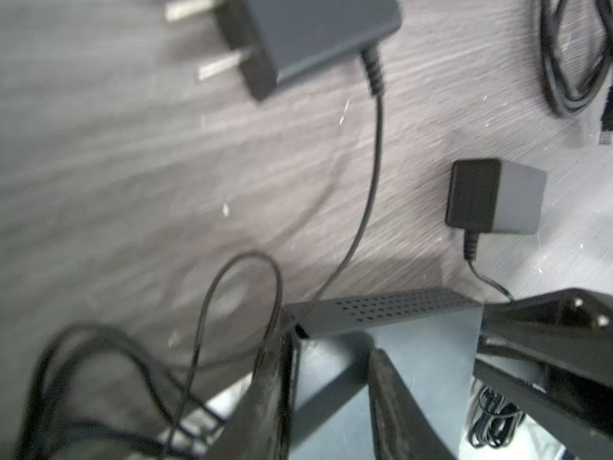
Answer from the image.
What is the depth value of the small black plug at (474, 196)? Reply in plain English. In this image, the depth of the small black plug at (474, 196) is roughly 12.9cm.
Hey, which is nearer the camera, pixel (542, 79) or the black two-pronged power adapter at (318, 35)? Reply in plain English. Comparing how far pixel (542, 79) and the black two-pronged power adapter at (318, 35) are from the camera, the nearer is the black two-pronged power adapter at (318, 35).
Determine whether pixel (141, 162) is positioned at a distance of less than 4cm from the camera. no
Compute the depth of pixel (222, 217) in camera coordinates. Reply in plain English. The depth of pixel (222, 217) is 9.1cm.
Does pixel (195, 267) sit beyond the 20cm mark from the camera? no
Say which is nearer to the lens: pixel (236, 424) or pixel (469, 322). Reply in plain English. For pixel (236, 424) versus pixel (469, 322), closer to the camera is pixel (236, 424).
